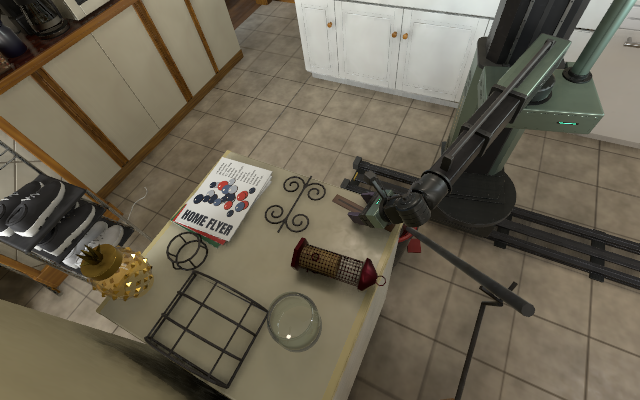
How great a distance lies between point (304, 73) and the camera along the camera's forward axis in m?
2.776

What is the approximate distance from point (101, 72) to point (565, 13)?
2312 millimetres

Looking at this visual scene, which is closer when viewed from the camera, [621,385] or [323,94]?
[621,385]

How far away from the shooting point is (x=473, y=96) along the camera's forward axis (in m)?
1.344

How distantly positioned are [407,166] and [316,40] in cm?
114.4

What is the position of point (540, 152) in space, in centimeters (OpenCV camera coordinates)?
(142.1, -30.6, 204.1)

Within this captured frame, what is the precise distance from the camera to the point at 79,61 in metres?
1.805

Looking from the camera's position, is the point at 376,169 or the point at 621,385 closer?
the point at 621,385

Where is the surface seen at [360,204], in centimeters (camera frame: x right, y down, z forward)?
(12.1, 1.3, 94.6)

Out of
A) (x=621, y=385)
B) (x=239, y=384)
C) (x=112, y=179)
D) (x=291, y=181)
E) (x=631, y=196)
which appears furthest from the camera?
(x=112, y=179)

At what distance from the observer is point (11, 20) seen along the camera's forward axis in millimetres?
1694

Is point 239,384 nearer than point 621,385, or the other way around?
point 239,384

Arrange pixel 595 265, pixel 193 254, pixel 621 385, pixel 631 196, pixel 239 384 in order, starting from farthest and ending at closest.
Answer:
pixel 631 196
pixel 595 265
pixel 621 385
pixel 193 254
pixel 239 384

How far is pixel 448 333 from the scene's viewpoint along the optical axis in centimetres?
151.6

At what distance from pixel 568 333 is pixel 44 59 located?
2917 mm

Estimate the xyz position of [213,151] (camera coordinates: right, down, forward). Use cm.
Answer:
(-79.5, -36.2, 236.4)

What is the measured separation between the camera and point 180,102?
252.5 centimetres

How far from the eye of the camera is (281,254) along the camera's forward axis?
883mm

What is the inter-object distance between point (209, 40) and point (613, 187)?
298.4cm

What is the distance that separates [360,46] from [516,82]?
1546mm

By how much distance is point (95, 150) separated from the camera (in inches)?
80.55

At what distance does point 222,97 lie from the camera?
2.713 meters

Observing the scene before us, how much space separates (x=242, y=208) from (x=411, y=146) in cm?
154.8
